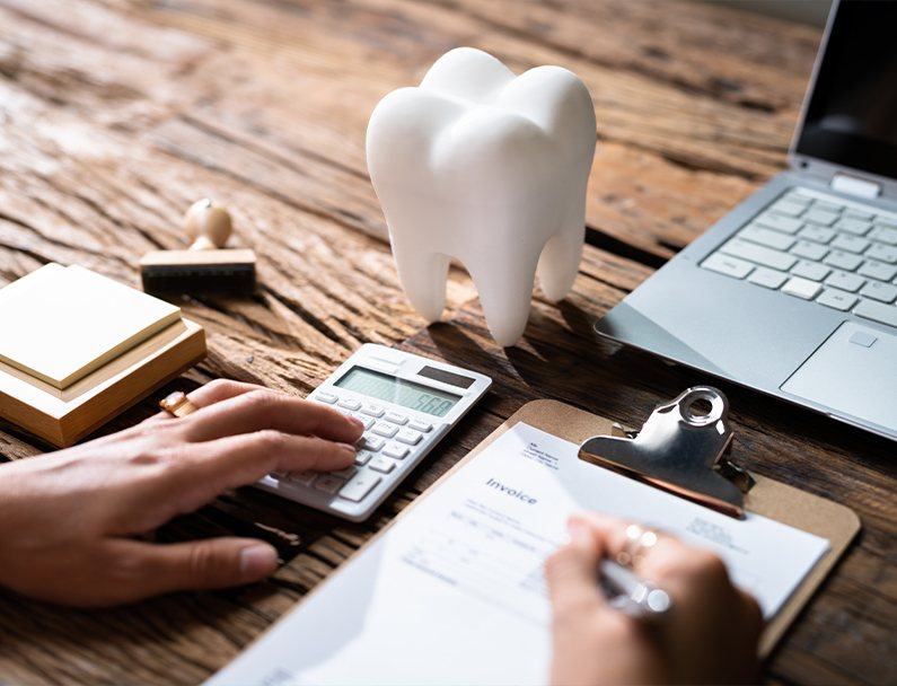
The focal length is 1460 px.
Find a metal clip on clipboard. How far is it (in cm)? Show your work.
Position in the image: (680, 451)
Edges: (586, 440), (753, 478)
Size in pixels = sqrt((753 - 586)^2 + (478 - 440)^2) = 171 px
True size ≈ 9.7 cm
Depth = focal length * true size / size in pixels = 1460 * 9.7 / 171 = 82.8 cm
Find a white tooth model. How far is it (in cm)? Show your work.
Position in the image: (484, 183)
Edges: (477, 50), (500, 343)
Size in pixels = sqrt((500 - 477)^2 + (343 - 50)^2) = 294 px
True size ≈ 18.0 cm
Depth = focal length * true size / size in pixels = 1460 * 18.0 / 294 = 89.4 cm
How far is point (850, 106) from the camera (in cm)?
108.1
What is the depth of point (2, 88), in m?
1.37
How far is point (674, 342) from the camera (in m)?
0.93
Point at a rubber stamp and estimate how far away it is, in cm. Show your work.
Position in the image: (201, 258)
Edges: (141, 276), (253, 251)
Size in pixels = sqrt((253 - 141)^2 + (276 - 251)^2) = 115 px
True size ≈ 8.1 cm
Depth = focal length * true size / size in pixels = 1460 * 8.1 / 115 = 102.8 cm
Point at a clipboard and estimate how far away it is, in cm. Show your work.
Position in the image: (374, 552)
Edges: (207, 683), (852, 511)
Size in pixels = sqrt((852 - 207)^2 + (683 - 511)^2) = 668 px
True size ≈ 34.9 cm
Depth = focal length * true size / size in pixels = 1460 * 34.9 / 668 = 76.3 cm
